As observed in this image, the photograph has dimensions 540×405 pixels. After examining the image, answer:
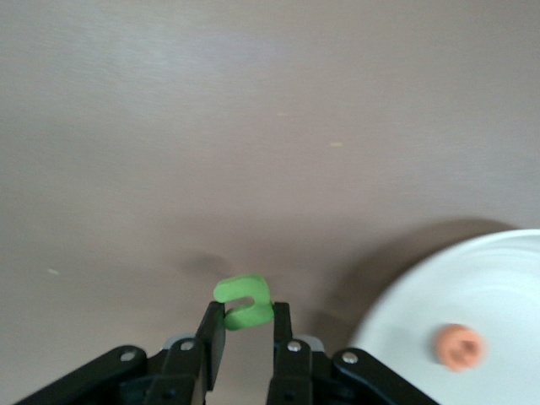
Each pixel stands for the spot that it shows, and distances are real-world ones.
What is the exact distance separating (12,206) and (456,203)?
247mm

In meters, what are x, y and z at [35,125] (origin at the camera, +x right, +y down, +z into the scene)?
(-0.124, -0.041, 0.169)

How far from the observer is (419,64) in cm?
17.8

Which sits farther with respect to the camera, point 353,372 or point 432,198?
point 432,198

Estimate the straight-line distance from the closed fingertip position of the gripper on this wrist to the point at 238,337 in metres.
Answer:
0.035

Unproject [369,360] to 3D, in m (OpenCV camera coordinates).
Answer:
(0.032, 0.052, 0.108)

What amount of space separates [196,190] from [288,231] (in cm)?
5.6

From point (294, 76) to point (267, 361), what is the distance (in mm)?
164

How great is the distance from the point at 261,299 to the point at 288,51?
0.128 meters

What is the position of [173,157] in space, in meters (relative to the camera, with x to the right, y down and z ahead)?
(-0.053, -0.025, 0.176)

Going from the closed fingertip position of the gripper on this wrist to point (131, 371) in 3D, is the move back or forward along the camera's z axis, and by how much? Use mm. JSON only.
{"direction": "back", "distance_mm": 60}

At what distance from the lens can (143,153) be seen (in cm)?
17.5

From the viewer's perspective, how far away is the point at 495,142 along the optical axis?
186 millimetres

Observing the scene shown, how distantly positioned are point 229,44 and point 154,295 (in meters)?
0.144

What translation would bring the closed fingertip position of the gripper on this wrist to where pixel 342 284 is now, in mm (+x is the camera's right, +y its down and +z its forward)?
(52, -12, 27)

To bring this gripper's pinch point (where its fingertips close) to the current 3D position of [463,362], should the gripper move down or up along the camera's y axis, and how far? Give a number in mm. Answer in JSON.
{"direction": "down", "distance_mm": 33}

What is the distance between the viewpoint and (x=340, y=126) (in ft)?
0.590

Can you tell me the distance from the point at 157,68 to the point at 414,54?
0.455 feet

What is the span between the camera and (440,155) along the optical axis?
0.185 meters

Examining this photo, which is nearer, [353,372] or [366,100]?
[353,372]

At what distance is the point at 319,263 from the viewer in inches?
7.41

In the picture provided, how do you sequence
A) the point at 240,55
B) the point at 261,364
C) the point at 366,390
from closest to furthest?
1. the point at 366,390
2. the point at 240,55
3. the point at 261,364

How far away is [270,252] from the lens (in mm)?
186

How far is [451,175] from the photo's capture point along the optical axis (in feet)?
0.613

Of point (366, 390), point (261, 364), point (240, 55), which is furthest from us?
point (261, 364)

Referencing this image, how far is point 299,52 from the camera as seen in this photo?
173 millimetres
